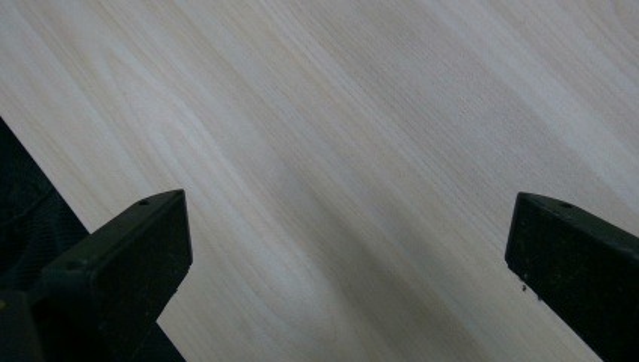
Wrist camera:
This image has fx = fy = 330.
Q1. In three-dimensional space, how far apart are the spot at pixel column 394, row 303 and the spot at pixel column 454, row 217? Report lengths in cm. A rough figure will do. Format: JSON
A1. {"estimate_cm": 4}

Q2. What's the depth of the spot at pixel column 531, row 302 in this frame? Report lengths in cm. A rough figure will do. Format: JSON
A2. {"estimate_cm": 13}

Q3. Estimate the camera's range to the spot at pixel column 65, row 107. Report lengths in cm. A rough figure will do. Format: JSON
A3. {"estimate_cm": 16}

